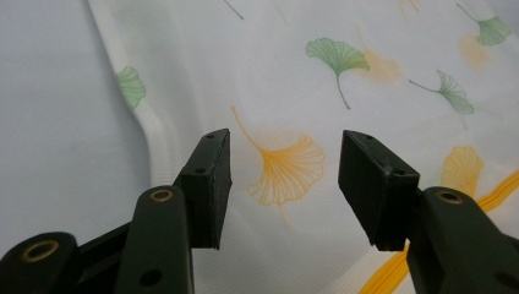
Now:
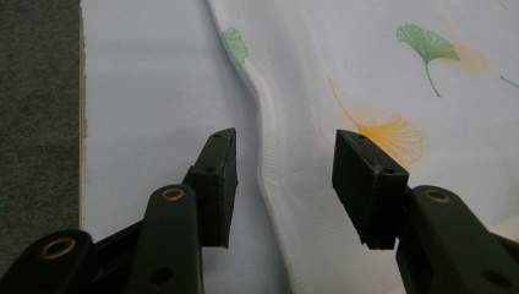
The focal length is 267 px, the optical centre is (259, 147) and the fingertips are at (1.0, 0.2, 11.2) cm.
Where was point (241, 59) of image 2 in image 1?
[136, 101]
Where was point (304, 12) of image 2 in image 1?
[207, 39]
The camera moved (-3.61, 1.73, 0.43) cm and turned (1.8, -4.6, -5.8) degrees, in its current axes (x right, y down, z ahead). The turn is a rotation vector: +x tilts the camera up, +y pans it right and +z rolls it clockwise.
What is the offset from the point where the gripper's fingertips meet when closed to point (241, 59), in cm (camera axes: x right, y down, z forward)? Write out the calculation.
Match in image 1: (136, 101)
Lens distortion: small
Corrected for the turn = (136, 101) rotated by (-1.8, 4.6, 5.8) degrees = (166, 100)
Parallax in x = 166 − 241 = -75 px
Pixels from centre = 166 − 259 = -93 px
Depth = (focal length × move right − pixels from centre × move ahead) ÷ parallax = (267 × (-3.61) − (-93) × 0.43) ÷ (-75) = (-963.87 − (-39.99)) ÷ (-75) = -923.88 ÷ (-75) = 12.3 cm
Right of the camera = (x − centre x) × depth ÷ focal length = (241 − 259) × 12.3 ÷ 267 = -0.8 cm
Down from the camera = (y − centre y) × depth ÷ focal length = (59 − 147) × 12.3 ÷ 267 = -4.1 cm
Offset = (right, down, depth) − fingertips = (-0.8, -4.1, 12.3) − (1.0, 0.2, 11.2) = (-1.8, -4.3, 1.1) cm
Between the fingers? no
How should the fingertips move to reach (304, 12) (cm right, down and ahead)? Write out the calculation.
Match in image 1: (207, 39)
Lens distortion: small
Corrected for the turn = (207, 39) rotated by (-1.8, 4.6, 5.8) degrees = (240, 46)
Parallax in x = 240 − 304 = -64 px
Pixels from centre = 240 − 259 = -19 px
Depth = (focal length × move right − pixels from centre × move ahead) ÷ parallax = (267 × (-3.61) − (-19) × 0.43) ÷ (-64) = (-963.87 − (-8.17)) ÷ (-64) = -955.7 ÷ (-64) = 14.9 cm
Right of the camera = (x − centre x) × depth ÷ focal length = (304 − 259) × 14.9 ÷ 267 = 2.5 cm
Down from the camera = (y − centre y) × depth ÷ focal length = (12 − 147) × 14.9 ÷ 267 = -7.5 cm
Offset = (right, down, depth) − fingertips = (2.5, -7.5, 14.9) − (1.0, 0.2, 11.2) = (1.5, -7.7, 3.7) cm
Between the fingers? no
